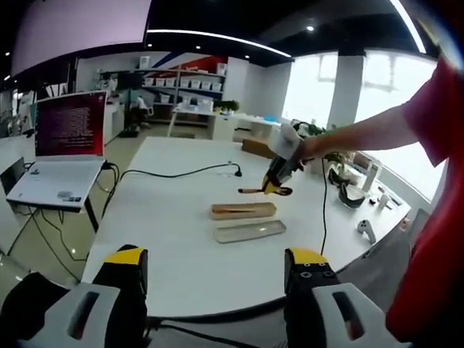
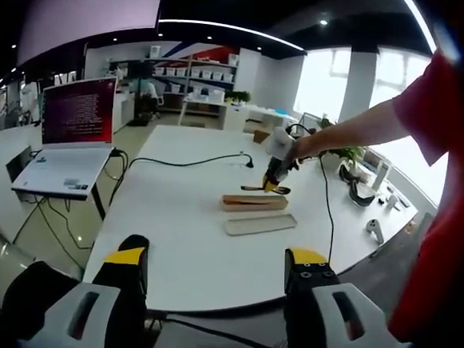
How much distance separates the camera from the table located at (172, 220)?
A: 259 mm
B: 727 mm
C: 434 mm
C: 434 mm
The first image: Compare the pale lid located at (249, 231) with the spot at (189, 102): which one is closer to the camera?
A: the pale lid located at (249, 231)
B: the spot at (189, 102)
A: the pale lid located at (249, 231)
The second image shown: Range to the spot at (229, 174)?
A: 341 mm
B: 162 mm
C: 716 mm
C: 716 mm
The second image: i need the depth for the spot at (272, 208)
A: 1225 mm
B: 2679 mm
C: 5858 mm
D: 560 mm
D: 560 mm
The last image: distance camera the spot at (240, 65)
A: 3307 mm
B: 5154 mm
B: 5154 mm
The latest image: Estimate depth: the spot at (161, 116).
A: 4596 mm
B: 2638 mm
A: 4596 mm
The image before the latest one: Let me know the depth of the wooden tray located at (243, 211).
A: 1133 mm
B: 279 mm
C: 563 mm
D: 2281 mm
C: 563 mm
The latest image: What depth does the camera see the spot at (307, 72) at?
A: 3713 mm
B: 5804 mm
A: 3713 mm
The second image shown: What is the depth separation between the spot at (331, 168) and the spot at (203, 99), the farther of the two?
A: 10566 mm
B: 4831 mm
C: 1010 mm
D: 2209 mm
D: 2209 mm
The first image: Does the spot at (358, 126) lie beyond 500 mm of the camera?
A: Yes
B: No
B: No
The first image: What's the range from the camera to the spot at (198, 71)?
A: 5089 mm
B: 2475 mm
A: 5089 mm
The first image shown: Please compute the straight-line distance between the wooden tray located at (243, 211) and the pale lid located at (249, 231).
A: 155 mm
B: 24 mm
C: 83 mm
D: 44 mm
C: 83 mm
